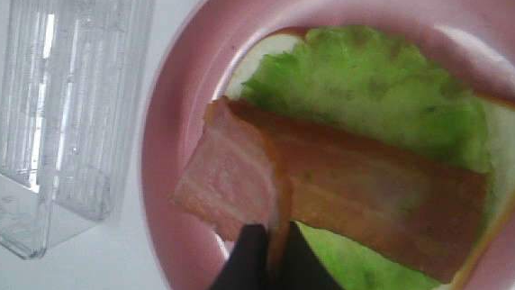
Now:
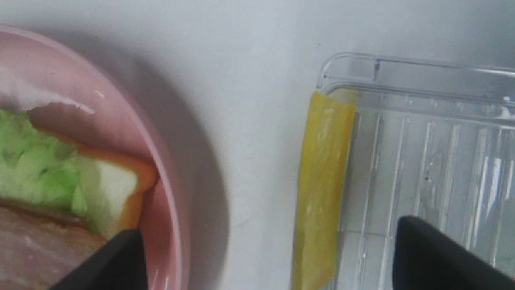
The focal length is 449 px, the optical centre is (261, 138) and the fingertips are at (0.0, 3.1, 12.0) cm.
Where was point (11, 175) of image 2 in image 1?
[374, 109]
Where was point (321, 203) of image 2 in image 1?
out of view
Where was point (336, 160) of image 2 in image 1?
out of view
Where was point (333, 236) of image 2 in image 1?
out of view
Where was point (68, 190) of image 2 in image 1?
[458, 137]
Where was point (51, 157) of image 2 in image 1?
[435, 93]
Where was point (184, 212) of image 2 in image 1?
out of view
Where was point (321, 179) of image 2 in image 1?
out of view
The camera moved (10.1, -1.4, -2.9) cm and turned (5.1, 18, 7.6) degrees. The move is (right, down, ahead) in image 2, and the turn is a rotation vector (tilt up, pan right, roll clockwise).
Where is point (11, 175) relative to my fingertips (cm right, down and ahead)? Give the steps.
In image 1: (374, 109)
Lens distortion: small
Without the rotation = (374, 109) rotated by (-5.1, -18, -7.6) degrees = (229, 144)
Shift in x = 229 − 11 = 218 px
Pixels from centre = 229 − 261 = -32 px
Depth = (focal length × move right − pixels from centre × move ahead) ÷ shift = (449 × 10.1 − (-32) × (-2.9)) ÷ 218 = (4534.9 − 92.8) ÷ 218 = 4442.1 ÷ 218 = 20.4 cm
Right of the camera ≈ -11.2 cm
Down from the camera ≈ 1.6 cm
From the fingertips = (right, down, depth) − fingertips = (-11.2, 1.6, 20.4) − (0.0, 3.1, 12.0) = (-11.2, -1.5, 8.4) cm
Between the fingers? no
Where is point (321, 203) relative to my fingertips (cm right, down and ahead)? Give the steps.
In image 1: out of view, so can't triangulate
Depth ≈ 16.1 cm
Right of the camera = (x − centre x) × depth ÷ focal length = (321 − 261) × 16.1 ÷ 449 = 2.2 cm
Down from the camera = (y − centre y) × depth ÷ focal length = (203 − 138) × 16.1 ÷ 449 = 2.3 cm
From the fingertips = (right, down, depth) − fingertips = (2.2, 2.3, 16.1) − (0.0, 3.1, 12.0) = (2.2, -0.8, 4.1) cm
Between the fingers? no
